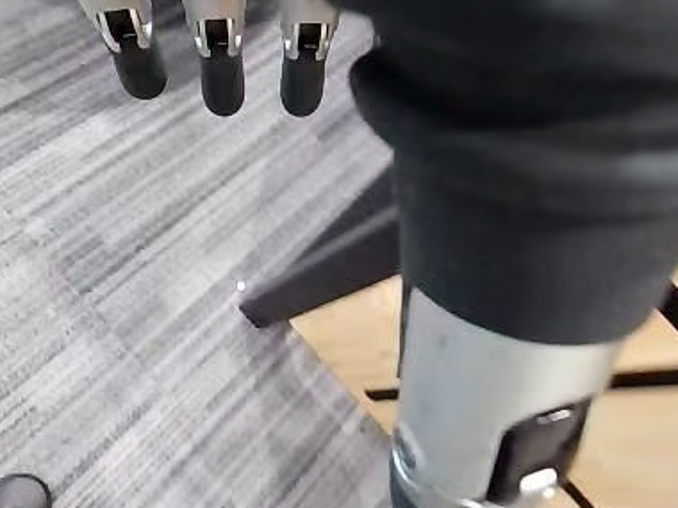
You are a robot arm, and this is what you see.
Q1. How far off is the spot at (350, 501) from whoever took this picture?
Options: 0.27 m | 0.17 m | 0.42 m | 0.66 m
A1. 0.66 m

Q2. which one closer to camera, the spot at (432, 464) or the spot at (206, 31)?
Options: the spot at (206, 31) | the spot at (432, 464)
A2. the spot at (432, 464)

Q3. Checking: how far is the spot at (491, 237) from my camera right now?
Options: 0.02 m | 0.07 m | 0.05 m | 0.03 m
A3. 0.07 m

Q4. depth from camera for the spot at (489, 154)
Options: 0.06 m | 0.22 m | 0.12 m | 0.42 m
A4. 0.06 m

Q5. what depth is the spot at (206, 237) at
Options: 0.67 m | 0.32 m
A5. 0.67 m

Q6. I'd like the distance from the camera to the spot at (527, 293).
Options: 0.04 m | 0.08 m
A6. 0.08 m

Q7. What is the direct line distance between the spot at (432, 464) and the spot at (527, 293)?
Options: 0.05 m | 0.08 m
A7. 0.05 m

